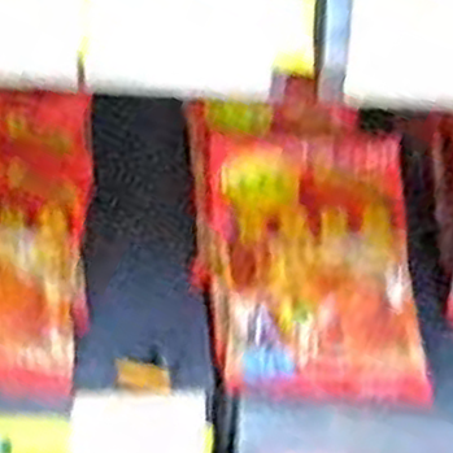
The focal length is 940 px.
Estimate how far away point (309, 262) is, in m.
0.510
